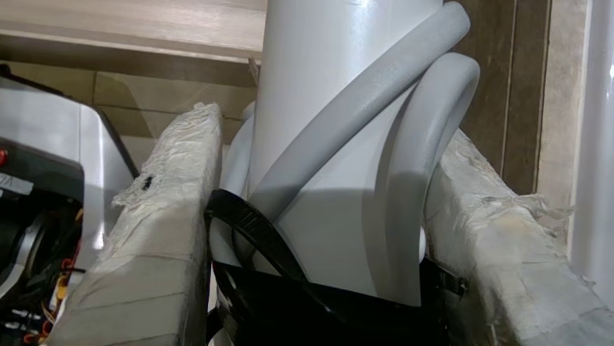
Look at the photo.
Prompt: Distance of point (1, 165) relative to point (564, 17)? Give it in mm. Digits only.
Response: 777

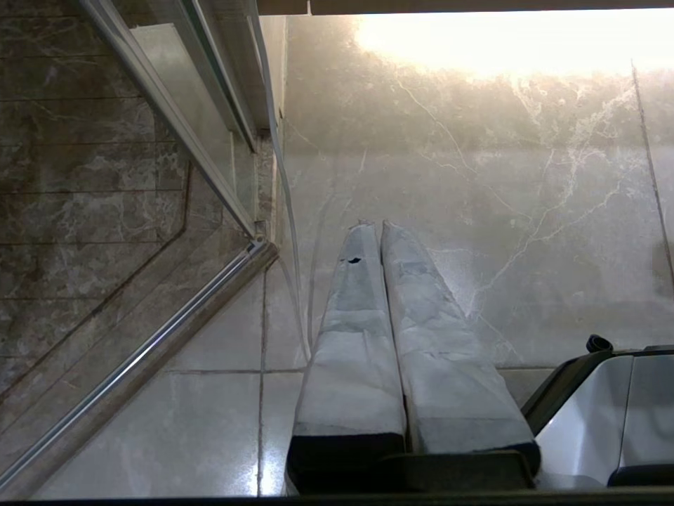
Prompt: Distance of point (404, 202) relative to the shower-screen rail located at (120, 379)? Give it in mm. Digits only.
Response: 460

